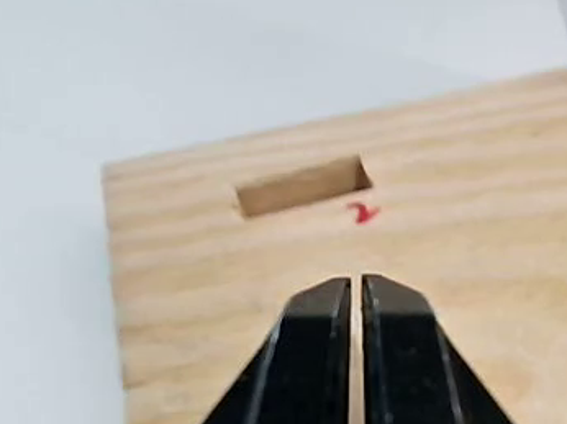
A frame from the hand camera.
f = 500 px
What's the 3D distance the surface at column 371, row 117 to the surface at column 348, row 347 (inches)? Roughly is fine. The distance is about 4 inches.
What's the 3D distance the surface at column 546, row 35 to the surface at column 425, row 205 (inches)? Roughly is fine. The distance is about 5 inches.
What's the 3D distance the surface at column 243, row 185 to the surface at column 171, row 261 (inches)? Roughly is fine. The distance is about 1 inch.
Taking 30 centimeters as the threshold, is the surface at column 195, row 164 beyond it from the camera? no
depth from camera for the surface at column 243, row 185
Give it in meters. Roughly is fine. 0.14 meters.
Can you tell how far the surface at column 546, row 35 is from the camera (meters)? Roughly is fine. It's about 0.20 meters away.
